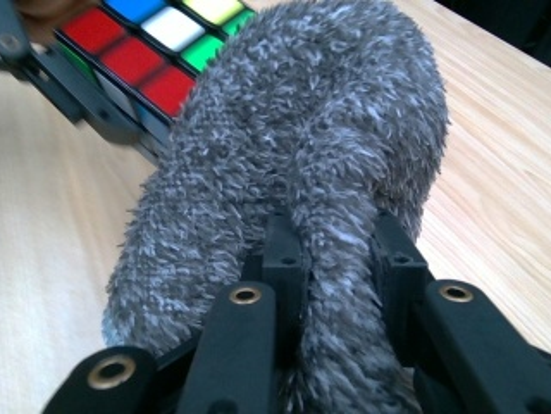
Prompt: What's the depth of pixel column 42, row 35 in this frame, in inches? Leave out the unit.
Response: 7.4

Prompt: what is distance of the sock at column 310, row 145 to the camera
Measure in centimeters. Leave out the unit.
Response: 9.2

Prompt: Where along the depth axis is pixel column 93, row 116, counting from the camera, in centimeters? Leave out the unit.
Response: 13.5

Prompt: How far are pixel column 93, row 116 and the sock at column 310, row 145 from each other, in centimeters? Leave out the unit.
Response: 8.6

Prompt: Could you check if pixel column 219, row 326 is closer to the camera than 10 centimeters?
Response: Yes

